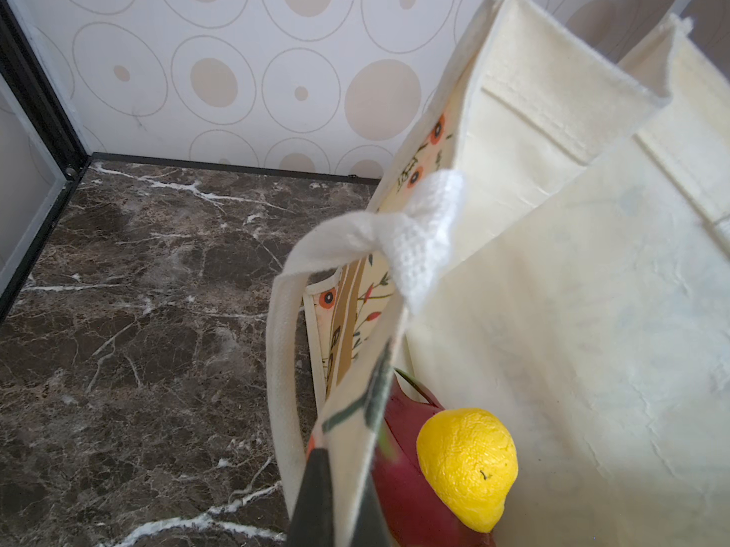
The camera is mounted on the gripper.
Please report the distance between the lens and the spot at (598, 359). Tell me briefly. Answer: Somewhere near 221 mm.
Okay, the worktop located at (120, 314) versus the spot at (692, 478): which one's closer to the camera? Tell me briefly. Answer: The spot at (692, 478), by the look of it.
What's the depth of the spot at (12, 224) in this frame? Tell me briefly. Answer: 373 mm from the camera.
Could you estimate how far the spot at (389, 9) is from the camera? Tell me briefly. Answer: Estimated at 385 mm.
